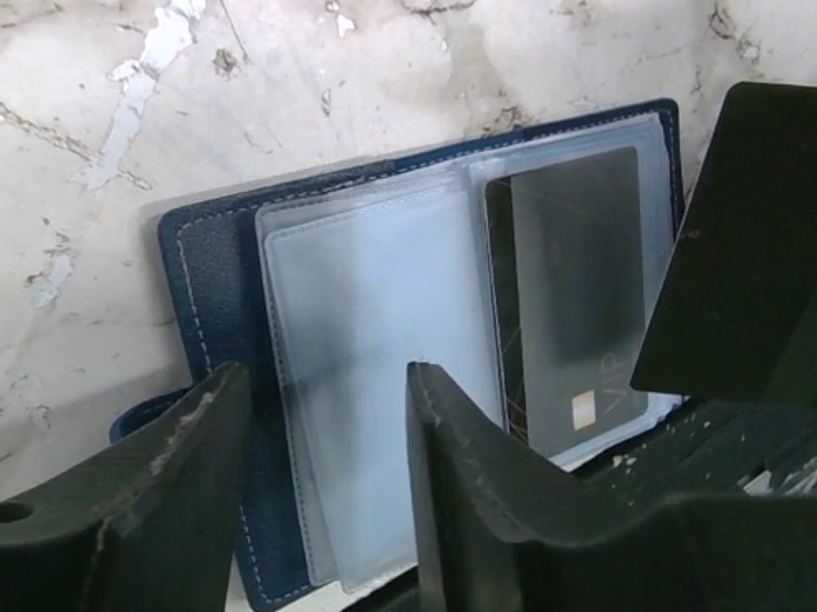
How far away from the viewer does the black card located at x=566, y=205 sit?
=> About 7.8 inches
What is the maximum extent of the black card located at x=566, y=205?
=> About 3.3 inches
